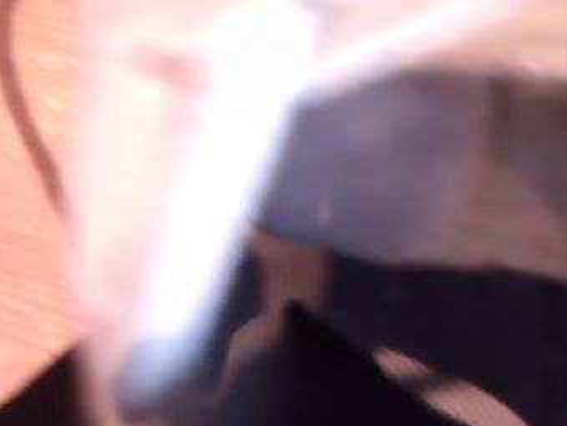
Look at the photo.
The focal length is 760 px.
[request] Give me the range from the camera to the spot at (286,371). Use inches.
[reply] Roughly 4.8 inches from the viewpoint.
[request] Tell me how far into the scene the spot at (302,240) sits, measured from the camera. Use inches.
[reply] Depth: 6.0 inches.
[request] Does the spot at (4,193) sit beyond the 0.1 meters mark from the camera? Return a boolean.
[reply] true
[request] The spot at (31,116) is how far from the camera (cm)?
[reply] It's roughly 15.2 centimeters from the lens.
